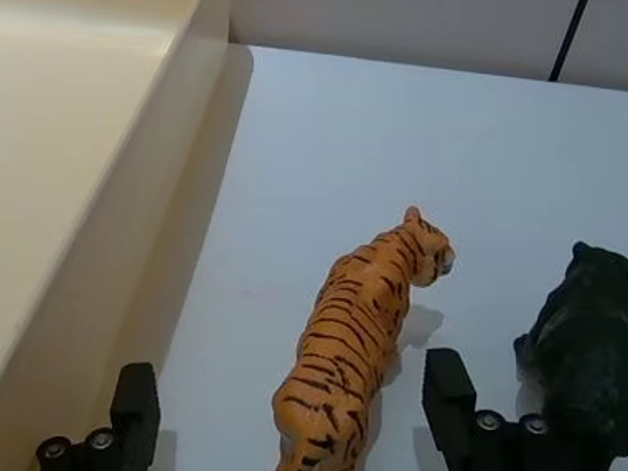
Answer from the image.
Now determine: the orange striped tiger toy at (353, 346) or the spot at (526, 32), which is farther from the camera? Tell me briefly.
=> Farther: the spot at (526, 32)
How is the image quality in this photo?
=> The image is a little soft and dim, but the main objects are still easy to make out.
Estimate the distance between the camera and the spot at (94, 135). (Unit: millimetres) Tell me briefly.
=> About 302 mm.
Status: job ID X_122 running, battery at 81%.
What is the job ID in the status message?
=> The job ID is X_122.
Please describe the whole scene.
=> An orange toy tiger with black stripes stands on a pale surface, seen from above and behind between two black gripper fingers. To the right is a dark animal-shaped figure, partly cut off by the edge of the photo. A cream-coloured object with a raised side runs along the left.
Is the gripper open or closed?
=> It is open.
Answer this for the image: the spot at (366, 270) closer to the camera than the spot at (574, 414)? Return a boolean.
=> False
